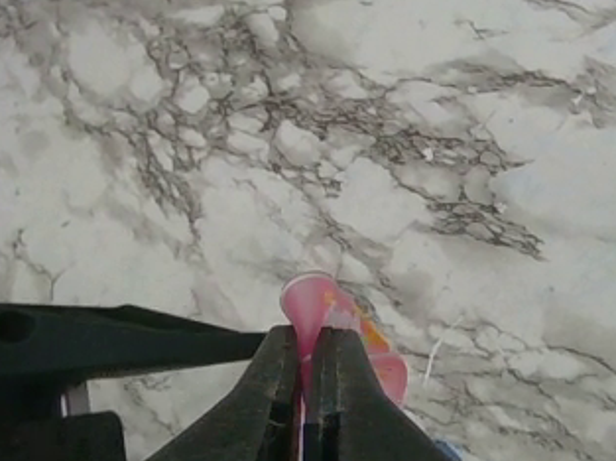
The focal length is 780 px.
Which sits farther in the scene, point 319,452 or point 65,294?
point 65,294

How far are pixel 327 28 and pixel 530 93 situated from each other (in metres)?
0.145

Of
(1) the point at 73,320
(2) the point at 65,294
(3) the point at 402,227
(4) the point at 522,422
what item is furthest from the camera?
(2) the point at 65,294

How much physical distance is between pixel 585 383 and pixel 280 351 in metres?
0.268

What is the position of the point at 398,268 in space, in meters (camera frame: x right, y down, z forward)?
(0.049, 0.021, 0.414)

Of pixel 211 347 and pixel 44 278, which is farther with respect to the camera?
pixel 44 278

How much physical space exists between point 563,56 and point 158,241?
0.263 meters

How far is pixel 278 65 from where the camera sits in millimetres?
508

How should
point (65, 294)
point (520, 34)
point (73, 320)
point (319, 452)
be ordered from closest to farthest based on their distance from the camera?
point (319, 452)
point (73, 320)
point (520, 34)
point (65, 294)

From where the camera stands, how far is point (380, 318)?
1.326ft

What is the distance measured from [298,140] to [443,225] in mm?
112

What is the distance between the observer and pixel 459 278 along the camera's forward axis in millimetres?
399

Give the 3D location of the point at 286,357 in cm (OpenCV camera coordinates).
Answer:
(-0.3, 2.0, 12.4)

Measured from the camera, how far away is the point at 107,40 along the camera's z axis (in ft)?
1.900

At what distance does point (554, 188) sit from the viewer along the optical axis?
0.402 meters

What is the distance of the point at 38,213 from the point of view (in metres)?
0.527

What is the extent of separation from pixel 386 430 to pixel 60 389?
15.0 centimetres

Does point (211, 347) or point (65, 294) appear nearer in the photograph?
point (211, 347)

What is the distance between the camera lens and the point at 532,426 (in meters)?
0.354

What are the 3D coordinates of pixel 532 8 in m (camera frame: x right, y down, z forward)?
(0.134, -0.132, 0.456)

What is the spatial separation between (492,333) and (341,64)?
0.203 m

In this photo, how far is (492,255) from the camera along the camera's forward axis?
0.398 metres

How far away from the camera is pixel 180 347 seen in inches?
7.78
